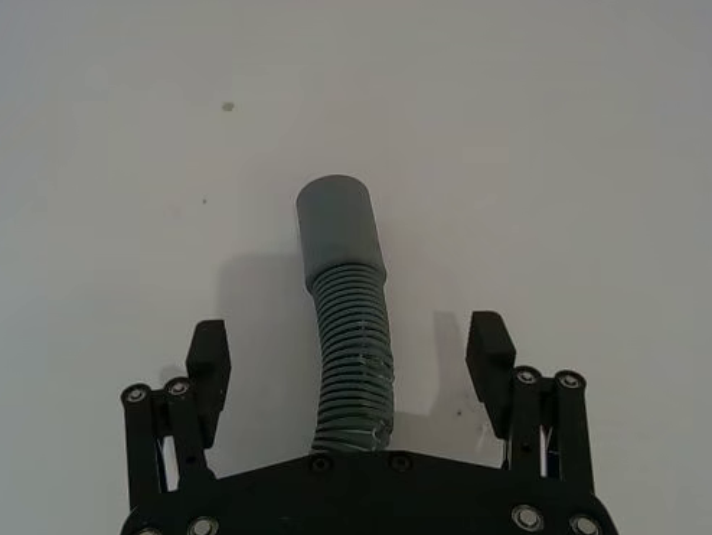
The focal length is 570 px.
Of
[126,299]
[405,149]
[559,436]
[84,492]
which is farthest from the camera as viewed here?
[405,149]

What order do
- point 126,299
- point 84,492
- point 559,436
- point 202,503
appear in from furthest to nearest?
point 126,299 → point 84,492 → point 559,436 → point 202,503

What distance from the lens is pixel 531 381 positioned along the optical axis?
156mm

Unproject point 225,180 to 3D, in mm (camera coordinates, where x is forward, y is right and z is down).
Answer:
(227, -53, -35)

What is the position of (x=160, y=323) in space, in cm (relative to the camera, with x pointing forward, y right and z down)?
(19.3, -6.8, 1.9)

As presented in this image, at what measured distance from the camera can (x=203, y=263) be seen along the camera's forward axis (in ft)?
0.676

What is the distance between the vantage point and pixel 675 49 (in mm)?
264

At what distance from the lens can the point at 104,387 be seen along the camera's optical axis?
0.592 feet

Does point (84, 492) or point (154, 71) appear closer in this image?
point (84, 492)

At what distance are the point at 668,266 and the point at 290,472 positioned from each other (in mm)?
156

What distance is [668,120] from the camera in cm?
24.0

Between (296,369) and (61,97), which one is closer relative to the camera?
(296,369)

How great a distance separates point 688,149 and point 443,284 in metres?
0.121

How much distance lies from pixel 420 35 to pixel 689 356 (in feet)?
0.596

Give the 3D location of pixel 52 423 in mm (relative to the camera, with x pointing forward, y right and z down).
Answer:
(174, -96, 49)

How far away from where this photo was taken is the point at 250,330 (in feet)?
0.623

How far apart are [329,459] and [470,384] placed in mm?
75

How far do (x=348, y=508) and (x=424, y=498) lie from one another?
0.015m

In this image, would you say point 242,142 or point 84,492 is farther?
point 242,142

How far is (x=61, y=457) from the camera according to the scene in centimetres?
16.8

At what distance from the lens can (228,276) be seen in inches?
7.98

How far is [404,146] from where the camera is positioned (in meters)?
0.235

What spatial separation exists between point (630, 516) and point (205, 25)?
0.896ft
